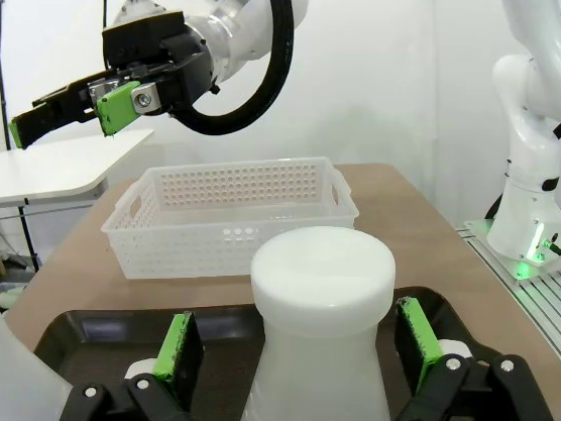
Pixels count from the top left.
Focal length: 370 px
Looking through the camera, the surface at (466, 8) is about 43.4 inches away.
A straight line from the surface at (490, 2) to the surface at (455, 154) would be 25.5 inches long.
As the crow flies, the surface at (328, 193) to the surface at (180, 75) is 12.8 inches.
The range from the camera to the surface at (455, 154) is 53.6 inches.
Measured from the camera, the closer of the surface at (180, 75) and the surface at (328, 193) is the surface at (180, 75).
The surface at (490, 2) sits 42.5 inches from the camera.
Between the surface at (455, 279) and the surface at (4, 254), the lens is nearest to the surface at (455, 279).
